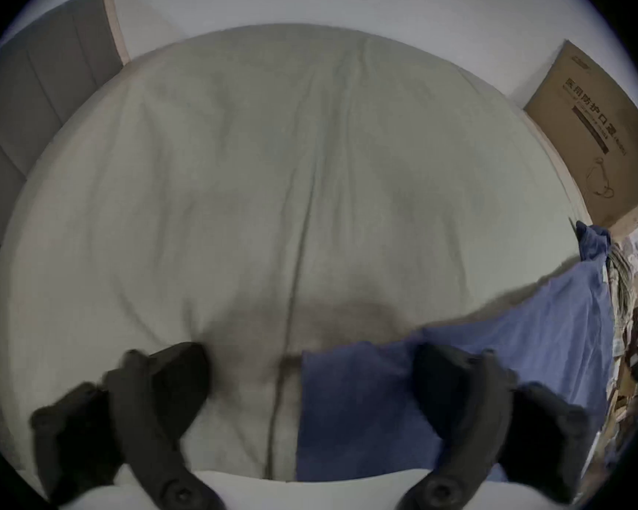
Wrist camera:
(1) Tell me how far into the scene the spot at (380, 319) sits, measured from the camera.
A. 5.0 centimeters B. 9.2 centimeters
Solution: B. 9.2 centimeters
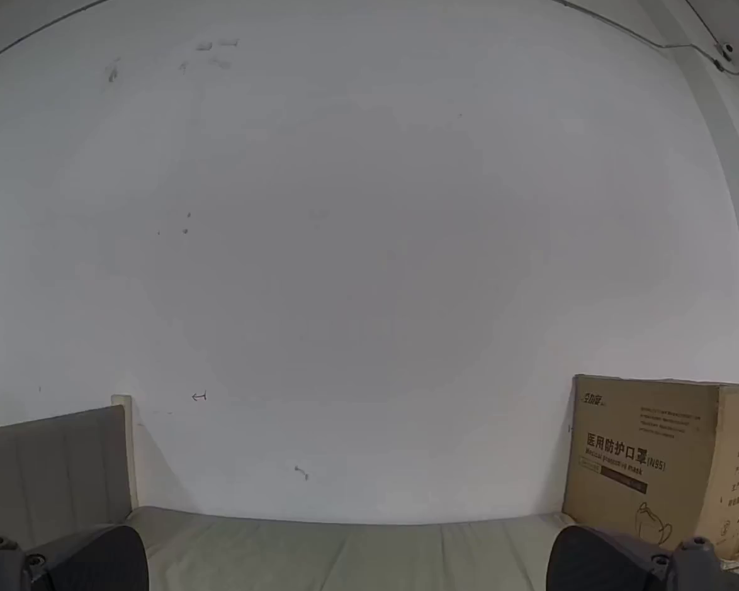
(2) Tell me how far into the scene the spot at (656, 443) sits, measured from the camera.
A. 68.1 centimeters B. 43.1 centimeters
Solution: A. 68.1 centimeters
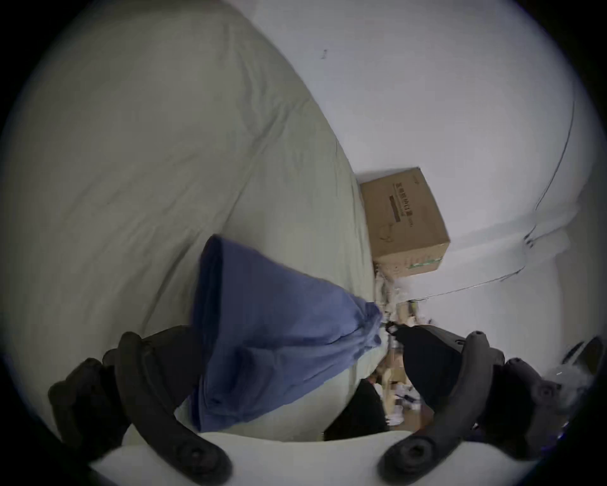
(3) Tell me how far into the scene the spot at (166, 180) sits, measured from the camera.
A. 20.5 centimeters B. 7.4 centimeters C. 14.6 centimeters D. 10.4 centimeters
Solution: D. 10.4 centimeters
